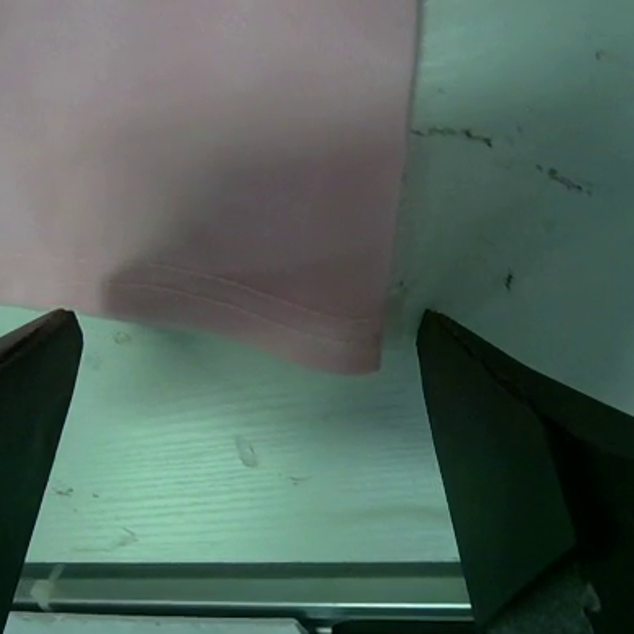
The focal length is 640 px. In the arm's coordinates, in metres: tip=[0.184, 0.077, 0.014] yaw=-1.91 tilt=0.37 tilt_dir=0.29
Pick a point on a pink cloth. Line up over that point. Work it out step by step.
Pink cloth: at (103, 85)
Spot straight below the gripper: (254, 314)
Error right in the image ≈ -0.031 m
Error up in the image ≈ 0.054 m
Image right, in the arm's axes = (cos(yaw), sin(yaw)) = (cos(-1.91), sin(-1.91)) = (-0.333, -0.943)
Image up, in the arm's axes = (-sin(yaw), cos(yaw)) = (0.943, -0.333)
Move = error right · image right + error up · image up = -0.031 · (-0.333, -0.943) + 0.054 · (0.943, -0.333) = (0.061, 0.011) m
New position = tip + move = (0.184, 0.077) + (0.061, 0.011) = (0.245, 0.088) m
Distance to move = √(0.061² + 0.011²) = 0.062 m
Lined up before the move (within 0.02 m)? 0.062 ≥ 0.02, so no
